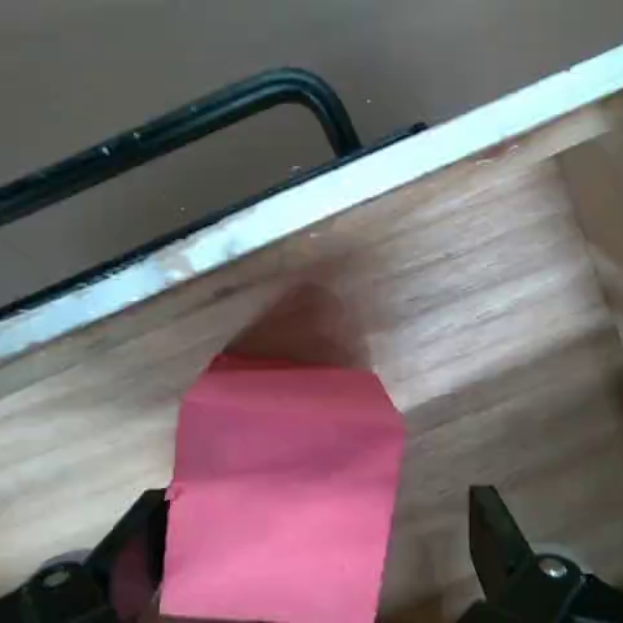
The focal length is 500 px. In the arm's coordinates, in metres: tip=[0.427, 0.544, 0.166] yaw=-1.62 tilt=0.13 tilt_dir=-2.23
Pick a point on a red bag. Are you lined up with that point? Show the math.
Red bag: at (269, 456)
Where the gripper would land: (325, 489)
Error right in the image ≈ -0.015 m
Error up in the image ≈ 0.022 m
Image right, in the arm's axes = (cos(yaw), sin(yaw)) = (cos(-1.62), sin(-1.62)) = (-0.049, -0.999)
Image up, in the arm's axes = (-sin(yaw), cos(yaw)) = (0.999, -0.049)
Move = error right × image right + error up × image up = -0.015 × (-0.049, -0.999) + 0.022 × (0.999, -0.049) = (0.023, 0.014) m
Goal = tip + move = (0.427, 0.544) + (0.023, 0.014) = (0.450, 0.558) m
Distance to move = √(0.023² + 0.014²) = 0.027 m
Lined up (within 0.02 m)? 0.027 ≥ 0.02, so no
